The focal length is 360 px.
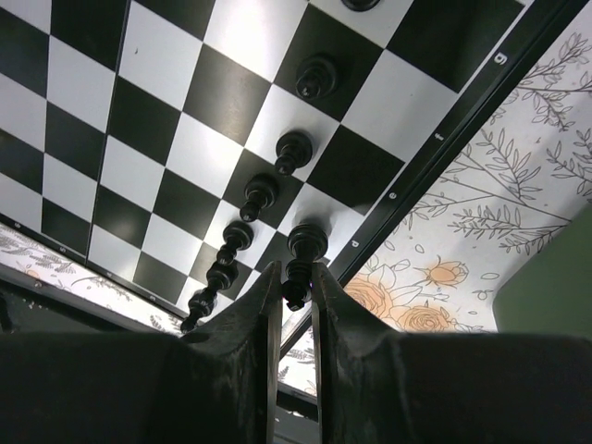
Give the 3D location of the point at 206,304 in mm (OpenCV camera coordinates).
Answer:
(-52, 44, 202)

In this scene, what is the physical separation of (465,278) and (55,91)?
22.5cm

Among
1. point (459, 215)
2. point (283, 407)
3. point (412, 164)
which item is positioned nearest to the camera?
point (412, 164)

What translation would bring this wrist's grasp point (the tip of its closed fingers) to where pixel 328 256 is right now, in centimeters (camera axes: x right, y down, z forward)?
(1.7, -0.4, 3.5)

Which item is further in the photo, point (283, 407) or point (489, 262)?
point (283, 407)

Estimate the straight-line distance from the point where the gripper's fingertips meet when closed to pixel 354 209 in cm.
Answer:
4.2

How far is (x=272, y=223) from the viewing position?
0.594ft

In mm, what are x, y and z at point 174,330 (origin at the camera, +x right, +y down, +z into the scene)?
(-97, 81, 278)

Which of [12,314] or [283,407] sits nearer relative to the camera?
[283,407]

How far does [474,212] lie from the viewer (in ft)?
0.564

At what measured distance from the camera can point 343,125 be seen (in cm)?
14.7

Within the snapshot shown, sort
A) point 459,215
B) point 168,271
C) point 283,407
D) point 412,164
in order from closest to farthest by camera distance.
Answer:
point 412,164, point 459,215, point 168,271, point 283,407

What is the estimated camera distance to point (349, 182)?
0.525 feet

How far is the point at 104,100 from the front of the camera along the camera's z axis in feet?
0.544

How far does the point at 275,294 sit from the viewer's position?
0.110 metres

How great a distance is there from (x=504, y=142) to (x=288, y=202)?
0.098 meters

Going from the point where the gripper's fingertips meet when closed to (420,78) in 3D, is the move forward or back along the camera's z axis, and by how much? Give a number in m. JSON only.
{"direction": "back", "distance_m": 0.018}

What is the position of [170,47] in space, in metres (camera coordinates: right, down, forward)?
(-0.052, -0.072, 0.146)

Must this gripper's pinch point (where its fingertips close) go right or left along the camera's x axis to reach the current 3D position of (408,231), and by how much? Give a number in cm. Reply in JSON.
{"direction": "right", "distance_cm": 5.7}

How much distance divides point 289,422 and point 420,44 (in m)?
0.300

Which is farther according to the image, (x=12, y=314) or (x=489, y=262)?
(x=12, y=314)

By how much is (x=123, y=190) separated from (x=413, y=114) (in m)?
0.149

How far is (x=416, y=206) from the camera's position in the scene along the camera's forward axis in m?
0.177

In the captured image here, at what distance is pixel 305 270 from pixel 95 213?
0.132 m

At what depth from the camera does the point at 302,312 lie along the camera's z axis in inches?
8.36

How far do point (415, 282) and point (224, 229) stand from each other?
109 millimetres

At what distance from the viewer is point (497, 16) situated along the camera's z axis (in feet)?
0.383
